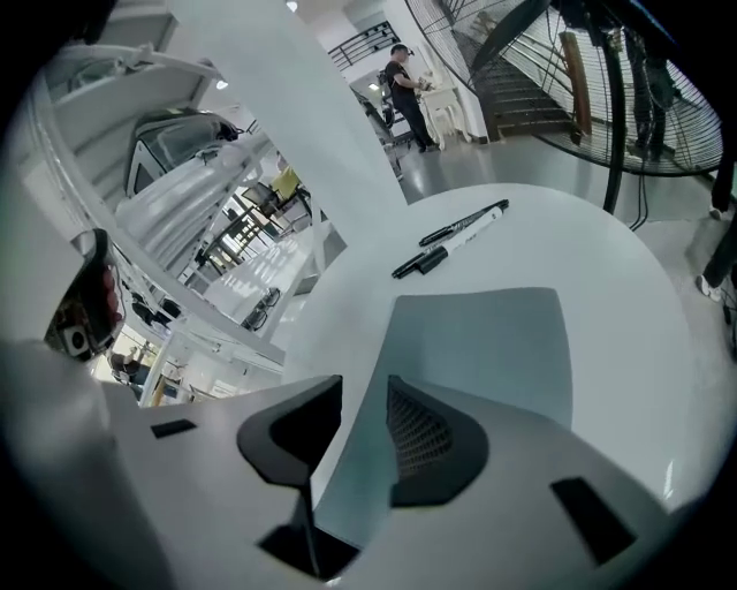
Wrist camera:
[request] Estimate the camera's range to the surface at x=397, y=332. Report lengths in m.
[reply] I'd estimate 0.171 metres.
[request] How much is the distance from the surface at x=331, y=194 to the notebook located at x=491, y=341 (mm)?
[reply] 542 millimetres
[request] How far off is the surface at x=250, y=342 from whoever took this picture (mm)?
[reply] About 349 millimetres from the camera.
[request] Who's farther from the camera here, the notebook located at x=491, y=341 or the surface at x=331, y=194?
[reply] The surface at x=331, y=194 is more distant.
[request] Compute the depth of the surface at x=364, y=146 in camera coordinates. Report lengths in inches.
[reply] It's about 15.8 inches away.
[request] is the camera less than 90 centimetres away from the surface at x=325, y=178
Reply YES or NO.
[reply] YES
